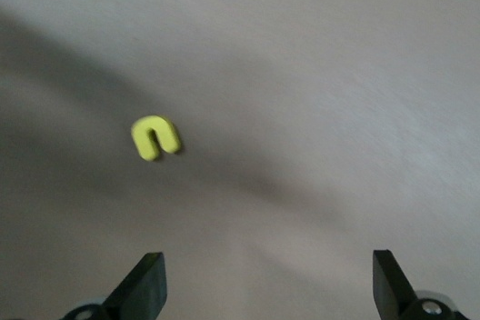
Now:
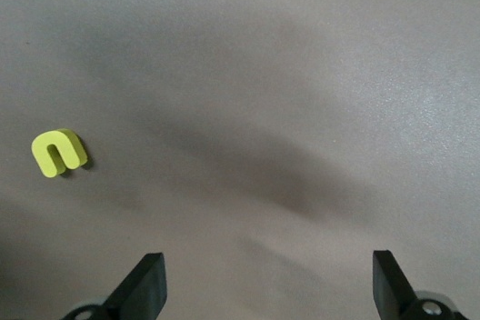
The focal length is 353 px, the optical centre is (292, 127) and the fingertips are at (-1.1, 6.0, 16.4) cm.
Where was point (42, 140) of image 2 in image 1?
[142, 124]
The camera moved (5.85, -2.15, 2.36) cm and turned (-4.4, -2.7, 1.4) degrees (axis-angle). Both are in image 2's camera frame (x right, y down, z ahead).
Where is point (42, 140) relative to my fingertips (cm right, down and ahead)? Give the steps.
In image 1: (142, 124)
Lens distortion: small
Without the rotation = (142, 124) rotated by (4.4, 2.7, -1.4) degrees = (160, 101)
Shift in x = 160 - 42 = 118 px
Pixels from centre = 160 - 292 = -132 px
Depth = (focal length · move right - pixels from centre · move ahead) / shift = (353 · 5.85 - (-132) · 2.36) / 118 = (2065.05 - (-311.52)) / 118 = 2376.57 / 118 = 20.1 cm
Right of the camera ≈ -14.4 cm
Down from the camera ≈ 0.7 cm
Offset = (right, down, depth) - fingertips = (-14.4, 0.7, 20.1) - (-1.1, 6.0, 16.4) = (-13.3, -5.3, 3.7) cm
Would the fingertips close on that exact spot? no
